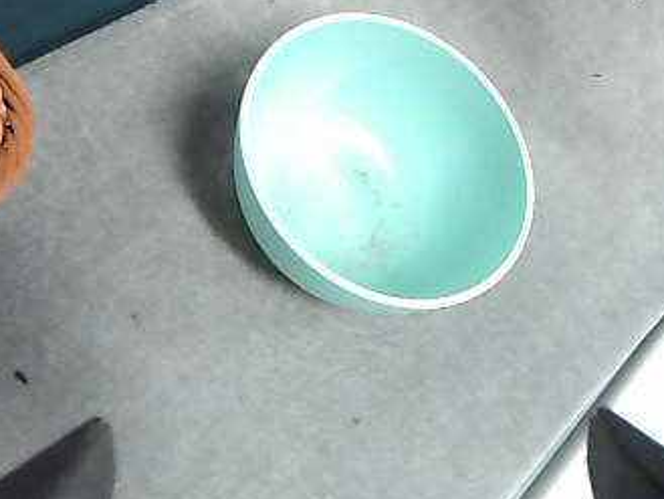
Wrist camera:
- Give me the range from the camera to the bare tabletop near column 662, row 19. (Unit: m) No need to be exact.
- It's 0.51 m away.
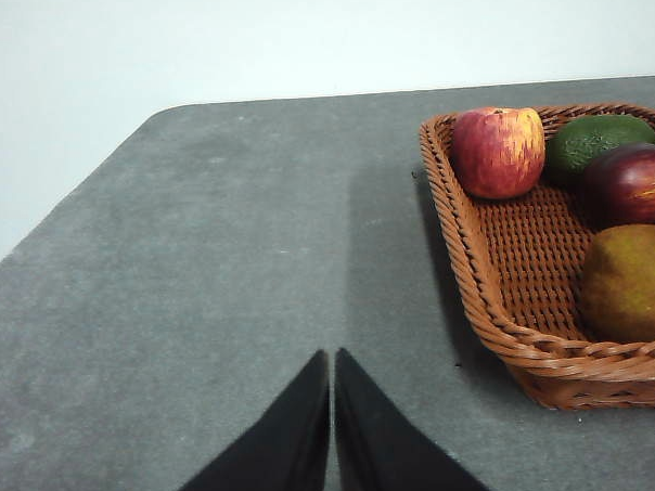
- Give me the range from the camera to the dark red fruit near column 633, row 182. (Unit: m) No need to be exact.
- It's 0.31 m away.
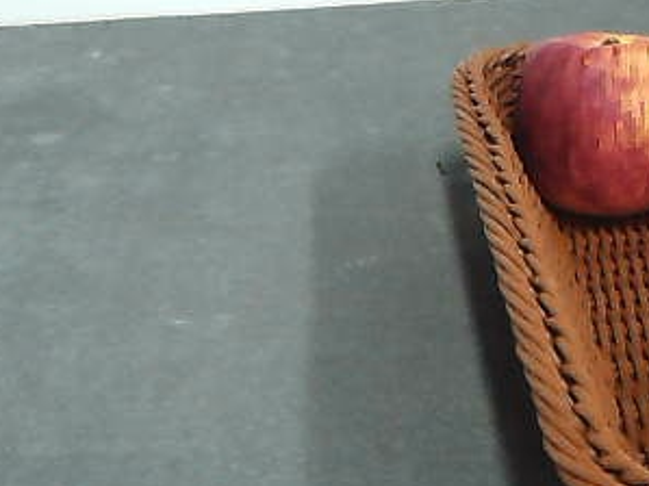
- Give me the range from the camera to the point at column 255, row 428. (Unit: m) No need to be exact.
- It's 0.32 m away.
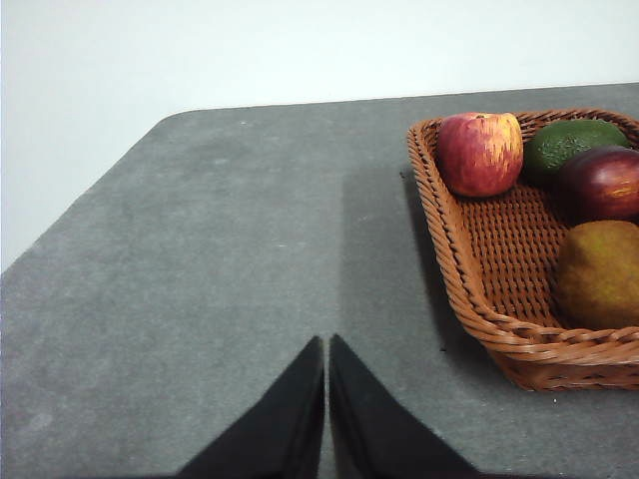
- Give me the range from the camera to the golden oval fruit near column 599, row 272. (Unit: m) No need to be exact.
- It's 0.24 m away.
